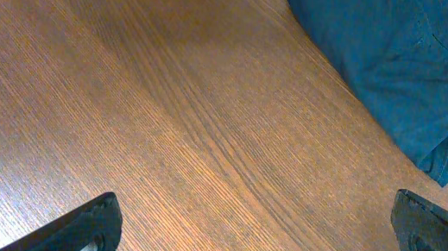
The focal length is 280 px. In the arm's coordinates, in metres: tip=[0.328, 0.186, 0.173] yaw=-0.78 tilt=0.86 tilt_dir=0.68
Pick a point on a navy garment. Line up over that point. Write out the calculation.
Navy garment: pixel (427, 53)
Going straight down, the gripper lands at: (231, 218)
Gap right in the picture ~ 0.213 m
Gap up in the picture ~ 0.178 m
Picture right, in the arm's axes = (cos(yaw), sin(yaw)) = (cos(-0.78), sin(-0.78)) = (0.711, -0.703)
Picture up, in the arm's axes = (-sin(yaw), cos(yaw)) = (0.703, 0.711)
Move = gap right * picture right + gap up * picture up = 0.213 * (0.711, -0.703) + 0.178 * (0.703, 0.711) = (0.277, -0.023) m
Target = tip + move = (0.328, 0.186) + (0.277, -0.023) = (0.605, 0.163) m
Length of the move = sqrt(0.277**2 + (-0.023)**2) = 0.278 m
Lined up to begin with (within 0.02 m)? 0.278 >= 0.02, so no
